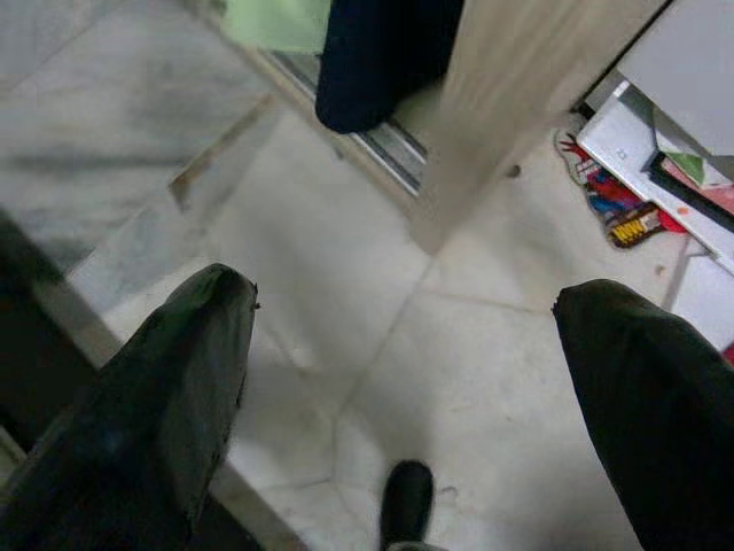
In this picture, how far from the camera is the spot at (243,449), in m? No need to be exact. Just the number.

0.67

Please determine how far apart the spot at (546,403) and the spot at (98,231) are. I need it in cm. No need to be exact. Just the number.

70

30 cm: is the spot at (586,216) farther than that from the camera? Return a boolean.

True

